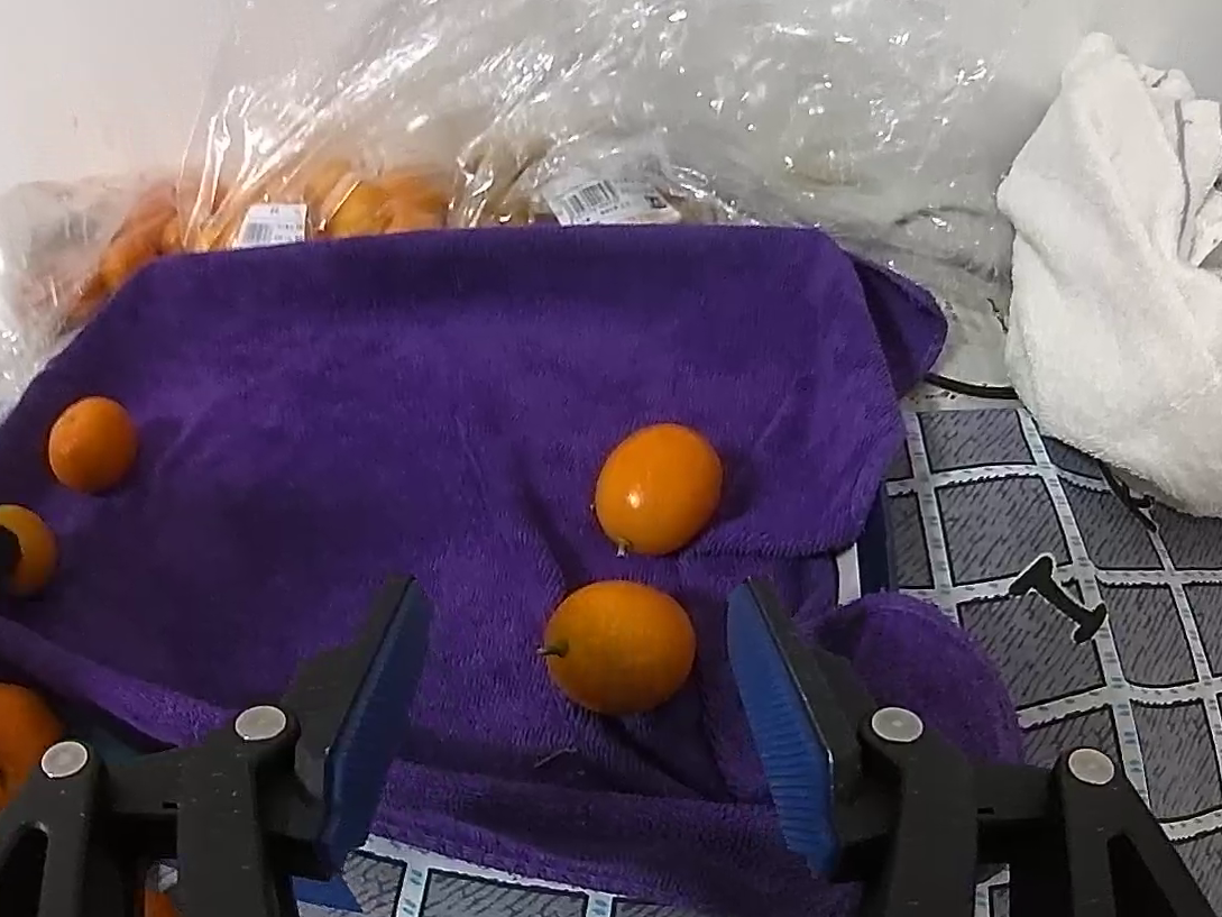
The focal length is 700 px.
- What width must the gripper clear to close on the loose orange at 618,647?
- About 3.4 cm.
